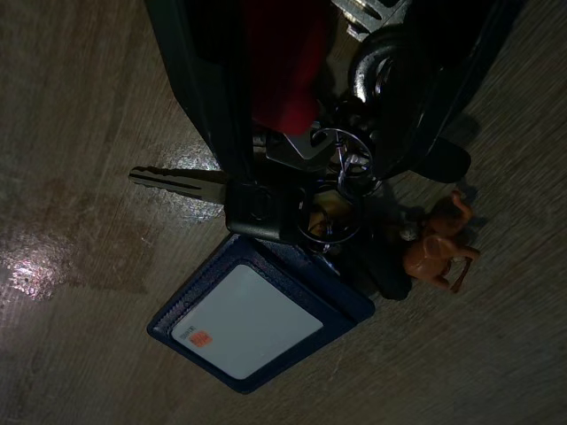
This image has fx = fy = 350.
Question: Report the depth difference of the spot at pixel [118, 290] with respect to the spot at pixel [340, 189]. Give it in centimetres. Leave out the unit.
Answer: 4.9

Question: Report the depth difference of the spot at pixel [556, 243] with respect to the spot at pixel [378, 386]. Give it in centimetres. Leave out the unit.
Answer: -5.8

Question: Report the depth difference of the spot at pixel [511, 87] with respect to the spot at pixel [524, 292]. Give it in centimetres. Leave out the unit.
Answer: -4.2

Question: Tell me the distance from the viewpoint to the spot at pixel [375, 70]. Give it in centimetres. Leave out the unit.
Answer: 10.6

